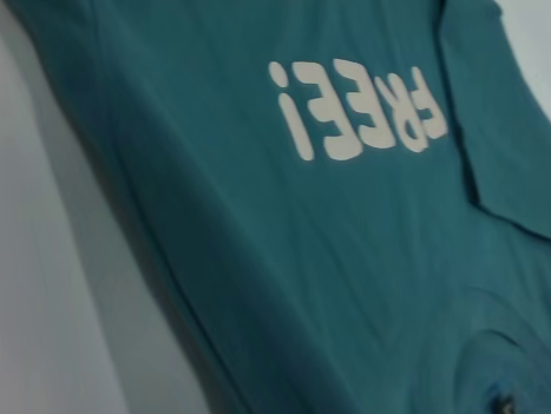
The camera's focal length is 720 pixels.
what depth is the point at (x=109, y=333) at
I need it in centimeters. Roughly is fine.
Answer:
22 centimeters
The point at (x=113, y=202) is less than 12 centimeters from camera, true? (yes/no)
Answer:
No
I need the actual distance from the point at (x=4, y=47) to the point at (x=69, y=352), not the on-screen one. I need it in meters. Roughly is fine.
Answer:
0.10 meters
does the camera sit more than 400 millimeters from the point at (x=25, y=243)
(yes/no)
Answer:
No
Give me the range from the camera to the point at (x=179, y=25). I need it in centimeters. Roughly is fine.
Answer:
30 centimeters
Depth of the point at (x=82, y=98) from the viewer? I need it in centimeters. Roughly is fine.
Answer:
24 centimeters
